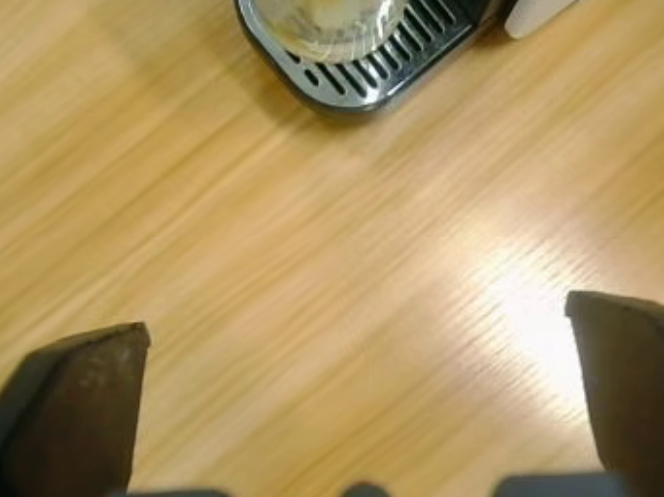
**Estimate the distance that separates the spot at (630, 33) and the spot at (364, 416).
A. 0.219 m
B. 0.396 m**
A

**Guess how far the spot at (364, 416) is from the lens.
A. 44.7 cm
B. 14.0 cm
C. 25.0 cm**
C

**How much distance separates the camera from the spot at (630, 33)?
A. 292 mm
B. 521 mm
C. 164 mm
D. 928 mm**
A

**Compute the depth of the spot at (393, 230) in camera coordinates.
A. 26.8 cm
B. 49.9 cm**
A

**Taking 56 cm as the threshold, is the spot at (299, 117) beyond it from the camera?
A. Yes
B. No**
B

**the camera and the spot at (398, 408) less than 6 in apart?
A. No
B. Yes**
A

